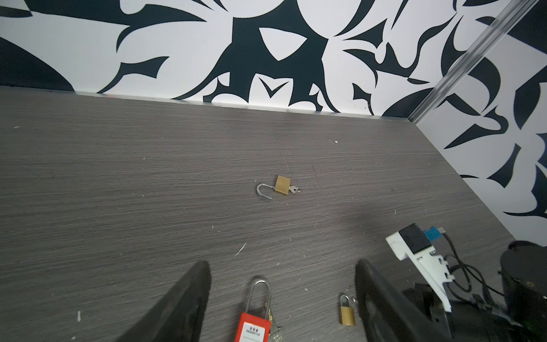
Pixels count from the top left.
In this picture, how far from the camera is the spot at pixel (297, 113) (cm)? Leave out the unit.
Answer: 56.0
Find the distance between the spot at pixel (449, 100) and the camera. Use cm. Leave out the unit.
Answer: 66.7
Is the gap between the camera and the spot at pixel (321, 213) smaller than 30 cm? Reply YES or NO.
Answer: NO.
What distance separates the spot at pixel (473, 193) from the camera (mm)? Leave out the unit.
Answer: 549
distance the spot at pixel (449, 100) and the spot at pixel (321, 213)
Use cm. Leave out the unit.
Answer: 65.3
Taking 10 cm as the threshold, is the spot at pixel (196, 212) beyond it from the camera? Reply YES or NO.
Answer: YES.
